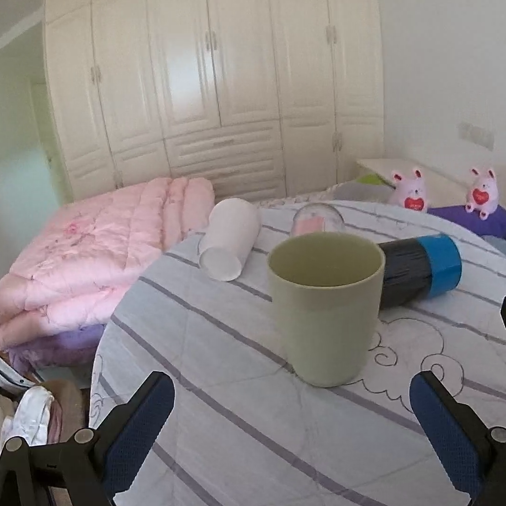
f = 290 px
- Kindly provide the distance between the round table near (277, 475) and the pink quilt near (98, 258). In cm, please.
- 84.6 cm.
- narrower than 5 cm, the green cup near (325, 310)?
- No.
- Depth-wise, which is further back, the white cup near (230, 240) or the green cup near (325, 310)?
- The white cup.
